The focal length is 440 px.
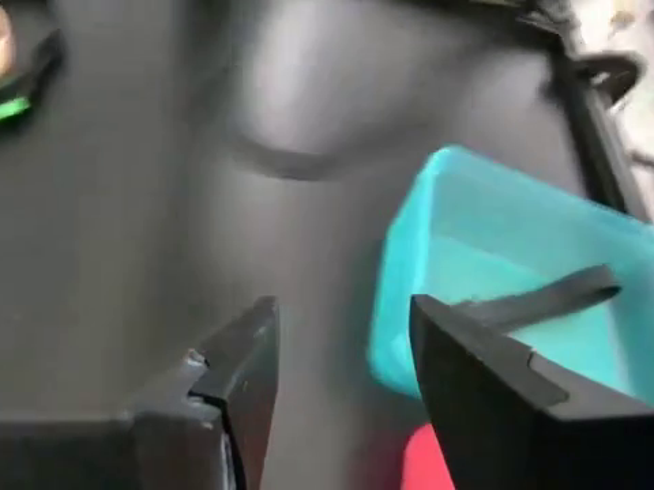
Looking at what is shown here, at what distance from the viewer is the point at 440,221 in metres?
0.297

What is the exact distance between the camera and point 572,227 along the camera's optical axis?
0.286 metres

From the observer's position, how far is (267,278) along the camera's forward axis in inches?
9.90

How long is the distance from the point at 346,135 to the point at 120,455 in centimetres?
31.1

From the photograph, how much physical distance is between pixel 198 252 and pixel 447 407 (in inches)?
7.33

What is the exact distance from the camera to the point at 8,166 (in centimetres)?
23.1

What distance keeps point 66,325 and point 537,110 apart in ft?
1.383

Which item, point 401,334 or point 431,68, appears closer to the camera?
point 401,334

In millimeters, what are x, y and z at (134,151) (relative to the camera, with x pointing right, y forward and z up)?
(-117, 262, 57)

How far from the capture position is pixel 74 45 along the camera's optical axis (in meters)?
0.286

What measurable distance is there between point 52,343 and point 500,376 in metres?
0.203

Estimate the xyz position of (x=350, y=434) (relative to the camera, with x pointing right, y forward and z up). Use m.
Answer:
(0.012, 0.225, -0.096)

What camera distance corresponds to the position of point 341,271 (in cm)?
27.0

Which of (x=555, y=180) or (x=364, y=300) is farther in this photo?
(x=555, y=180)

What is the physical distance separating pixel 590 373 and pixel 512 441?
0.269 m

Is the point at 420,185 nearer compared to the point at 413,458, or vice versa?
the point at 413,458

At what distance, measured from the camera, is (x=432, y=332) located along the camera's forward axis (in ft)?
0.302

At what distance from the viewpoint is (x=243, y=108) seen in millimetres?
309

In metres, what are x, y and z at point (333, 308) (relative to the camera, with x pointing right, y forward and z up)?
(0.003, 0.256, -0.036)

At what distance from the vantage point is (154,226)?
0.798 feet

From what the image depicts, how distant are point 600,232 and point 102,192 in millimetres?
297

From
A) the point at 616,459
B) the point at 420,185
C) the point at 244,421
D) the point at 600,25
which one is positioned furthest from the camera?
the point at 600,25

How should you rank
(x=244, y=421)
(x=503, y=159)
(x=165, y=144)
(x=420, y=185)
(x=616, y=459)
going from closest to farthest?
(x=616, y=459) < (x=244, y=421) < (x=420, y=185) < (x=165, y=144) < (x=503, y=159)
